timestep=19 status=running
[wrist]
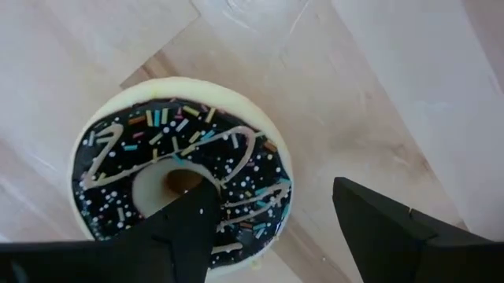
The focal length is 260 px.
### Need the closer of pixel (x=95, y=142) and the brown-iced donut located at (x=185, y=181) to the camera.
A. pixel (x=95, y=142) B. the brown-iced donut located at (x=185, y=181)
A

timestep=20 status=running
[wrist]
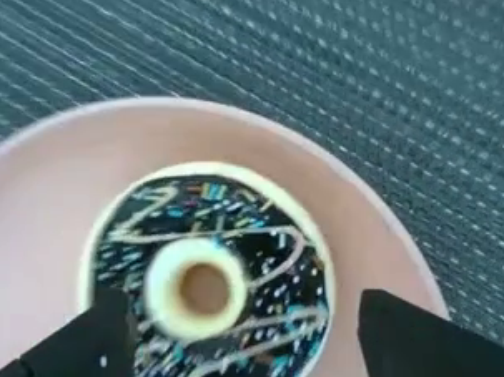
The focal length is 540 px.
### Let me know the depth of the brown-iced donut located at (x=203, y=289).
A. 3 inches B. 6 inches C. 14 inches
B

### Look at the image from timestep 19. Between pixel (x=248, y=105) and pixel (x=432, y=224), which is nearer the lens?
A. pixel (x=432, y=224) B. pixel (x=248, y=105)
A

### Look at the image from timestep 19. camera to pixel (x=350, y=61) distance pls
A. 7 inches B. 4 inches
B

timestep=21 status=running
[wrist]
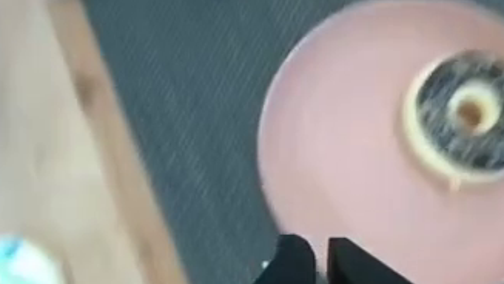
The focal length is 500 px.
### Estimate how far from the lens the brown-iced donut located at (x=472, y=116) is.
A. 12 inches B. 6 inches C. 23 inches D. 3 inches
A

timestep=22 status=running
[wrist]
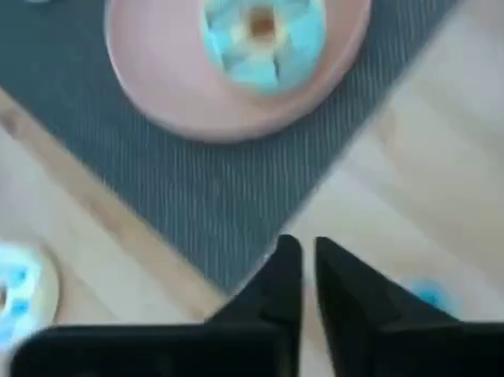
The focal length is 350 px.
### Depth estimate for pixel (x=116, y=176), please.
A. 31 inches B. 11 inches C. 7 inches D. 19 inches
B

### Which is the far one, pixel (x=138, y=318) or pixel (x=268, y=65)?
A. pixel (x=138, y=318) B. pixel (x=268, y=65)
A

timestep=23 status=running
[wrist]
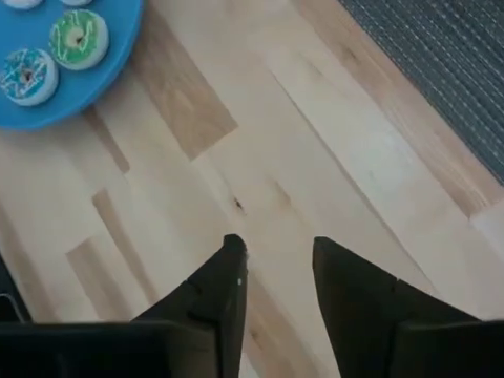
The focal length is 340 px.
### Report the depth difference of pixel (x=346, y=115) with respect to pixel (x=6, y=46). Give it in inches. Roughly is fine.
-2 inches

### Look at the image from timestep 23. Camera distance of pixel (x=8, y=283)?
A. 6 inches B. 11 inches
B

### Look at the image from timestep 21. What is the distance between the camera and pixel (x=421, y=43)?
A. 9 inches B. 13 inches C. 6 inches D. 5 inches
B

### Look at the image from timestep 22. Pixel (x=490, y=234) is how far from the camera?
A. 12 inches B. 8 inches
B

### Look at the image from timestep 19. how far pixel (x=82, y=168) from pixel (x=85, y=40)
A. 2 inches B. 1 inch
A

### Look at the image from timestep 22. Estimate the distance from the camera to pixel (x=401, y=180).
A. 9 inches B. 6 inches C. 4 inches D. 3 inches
A

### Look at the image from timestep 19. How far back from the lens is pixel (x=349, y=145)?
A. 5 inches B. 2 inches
A

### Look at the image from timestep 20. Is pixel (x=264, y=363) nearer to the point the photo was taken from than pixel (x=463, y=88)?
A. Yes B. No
A

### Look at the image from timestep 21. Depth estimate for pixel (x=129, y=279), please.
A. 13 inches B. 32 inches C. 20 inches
A

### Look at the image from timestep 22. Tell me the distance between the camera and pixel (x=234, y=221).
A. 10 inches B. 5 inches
A

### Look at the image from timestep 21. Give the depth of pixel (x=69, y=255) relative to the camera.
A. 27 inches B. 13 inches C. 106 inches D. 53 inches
B

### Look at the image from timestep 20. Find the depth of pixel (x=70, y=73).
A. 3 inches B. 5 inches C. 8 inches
C

